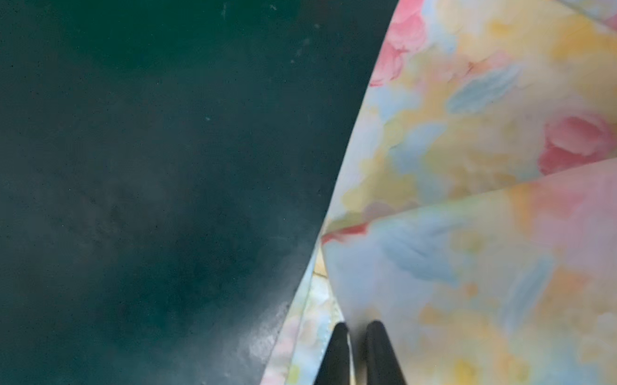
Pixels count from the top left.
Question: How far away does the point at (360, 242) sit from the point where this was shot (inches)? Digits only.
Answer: 5.3

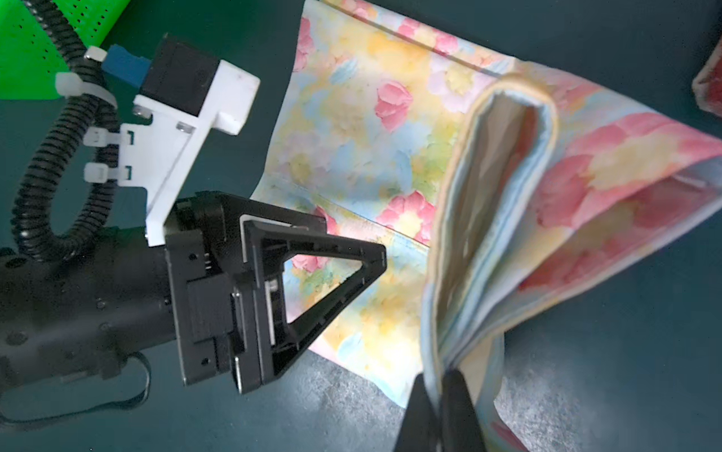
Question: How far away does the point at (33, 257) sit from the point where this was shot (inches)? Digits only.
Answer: 7.2

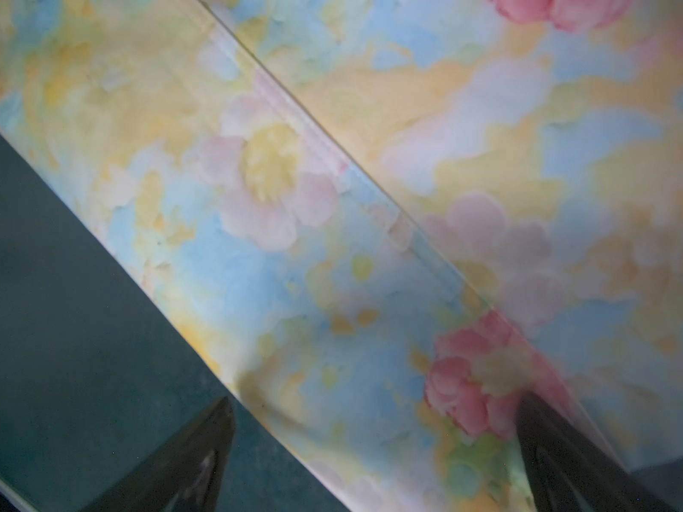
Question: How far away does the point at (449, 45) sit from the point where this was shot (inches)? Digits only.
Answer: 3.3

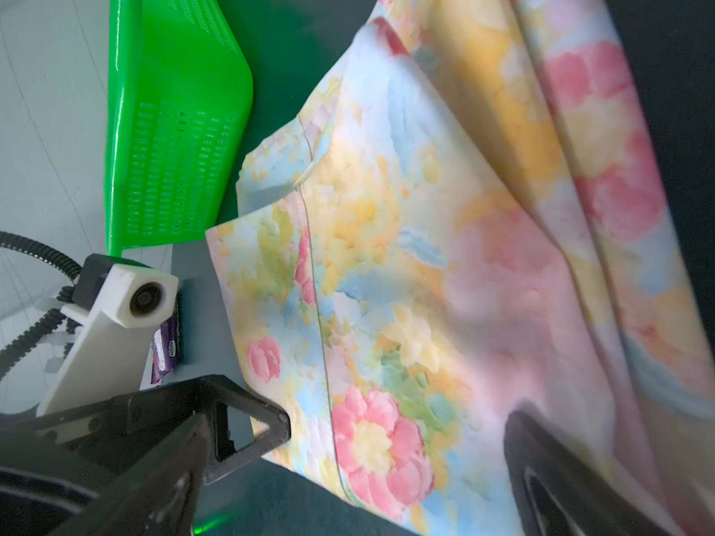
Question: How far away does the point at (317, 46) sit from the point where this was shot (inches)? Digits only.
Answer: 7.8

